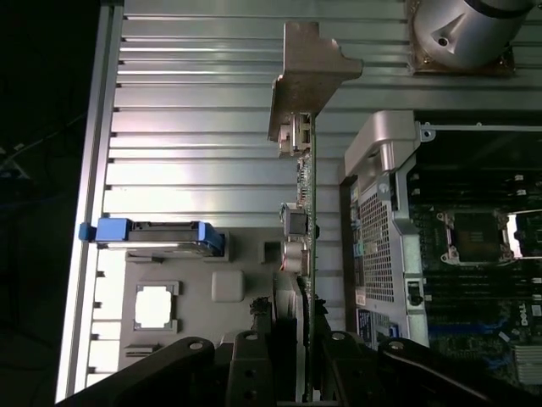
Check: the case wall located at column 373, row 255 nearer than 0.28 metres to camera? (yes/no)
No.
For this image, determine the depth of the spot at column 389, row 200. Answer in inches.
12.3 inches.
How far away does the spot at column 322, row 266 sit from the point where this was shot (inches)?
17.8 inches.
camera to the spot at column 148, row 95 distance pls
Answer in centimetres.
50.6 centimetres.
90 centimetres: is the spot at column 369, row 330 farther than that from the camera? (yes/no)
No.
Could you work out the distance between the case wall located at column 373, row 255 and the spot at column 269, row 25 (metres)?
0.401 metres.
